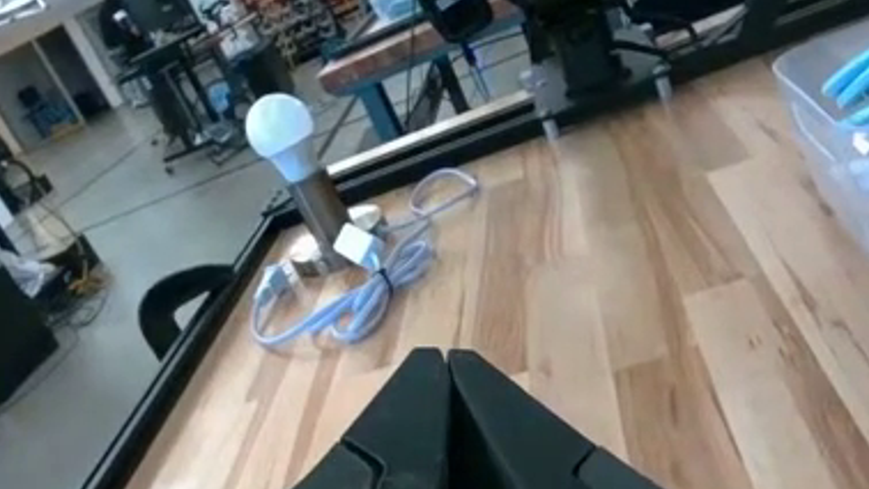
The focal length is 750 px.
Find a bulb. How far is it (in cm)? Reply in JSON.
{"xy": [277, 122], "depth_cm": 64.8}
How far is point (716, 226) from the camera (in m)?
0.46
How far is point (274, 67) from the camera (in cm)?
574.3
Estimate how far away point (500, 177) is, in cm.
69.2
